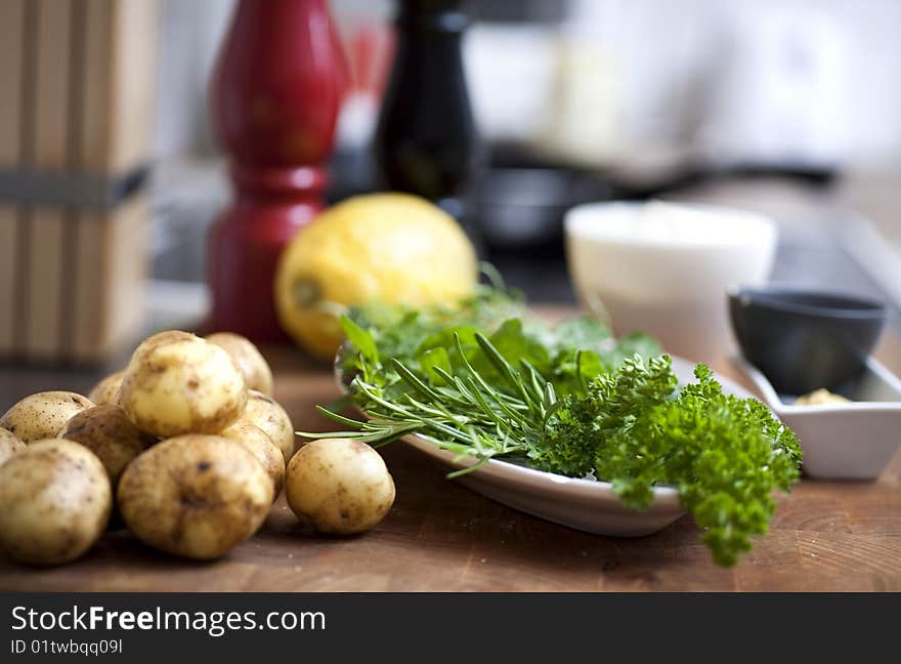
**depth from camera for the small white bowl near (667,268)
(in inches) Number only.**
31.8

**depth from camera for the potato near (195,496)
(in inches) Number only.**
21.8

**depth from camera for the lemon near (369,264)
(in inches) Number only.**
32.1

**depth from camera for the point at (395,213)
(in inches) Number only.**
33.0

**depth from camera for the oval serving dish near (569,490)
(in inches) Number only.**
22.9

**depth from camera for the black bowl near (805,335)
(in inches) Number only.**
28.4

